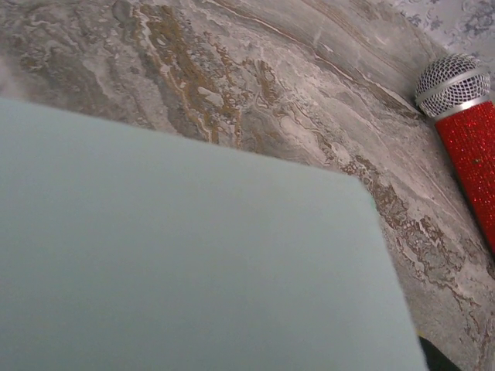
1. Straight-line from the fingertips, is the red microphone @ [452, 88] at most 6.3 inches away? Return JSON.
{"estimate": false}
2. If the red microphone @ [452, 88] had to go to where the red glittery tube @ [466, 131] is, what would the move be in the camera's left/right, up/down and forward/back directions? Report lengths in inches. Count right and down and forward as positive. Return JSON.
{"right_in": 0.5, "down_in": 1.2, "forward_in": 0.1}
